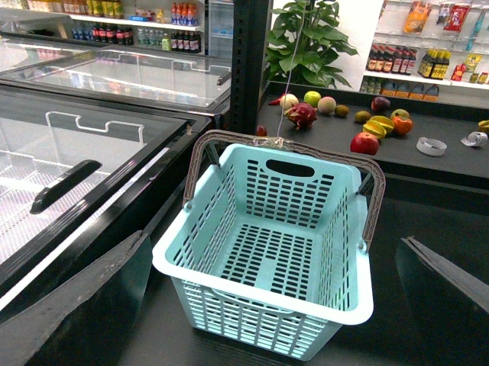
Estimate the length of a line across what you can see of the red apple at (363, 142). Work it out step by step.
Real size ≈ 9.4 cm
Edges: (351, 140), (378, 145)
Apparent size = √((378 - 351)² + (145 - 140)²) = 27 px
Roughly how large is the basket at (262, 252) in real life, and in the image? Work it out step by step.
Real size ≈ 31.4 cm
Edges: (248, 343), (294, 143)
Apparent size = √((294 - 248)² + (343 - 143)²) = 205 px
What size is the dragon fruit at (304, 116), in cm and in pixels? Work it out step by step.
Real size ≈ 10.6 cm
Edges: (296, 105), (311, 125)
Apparent size = √((311 - 296)² + (125 - 105)²) = 25 px
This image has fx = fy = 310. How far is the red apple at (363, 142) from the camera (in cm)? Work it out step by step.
Depth = focal length × real size / apparent size = 310 × 9.4 / 27 = 107.9 cm
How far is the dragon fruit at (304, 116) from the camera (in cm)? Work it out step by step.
Depth = focal length × real size / apparent size = 310 × 10.6 / 25 = 131.4 cm
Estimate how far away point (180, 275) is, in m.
0.375
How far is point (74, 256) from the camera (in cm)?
43.4
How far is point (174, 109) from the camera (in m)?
0.933
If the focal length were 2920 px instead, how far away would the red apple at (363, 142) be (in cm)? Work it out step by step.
Depth = focal length × real size / apparent size = 2920 × 9.4 / 27 = 1016.6 cm
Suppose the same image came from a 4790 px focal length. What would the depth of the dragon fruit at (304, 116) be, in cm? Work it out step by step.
Depth = focal length × real size / apparent size = 4790 × 10.6 / 25 = 2031.0 cm
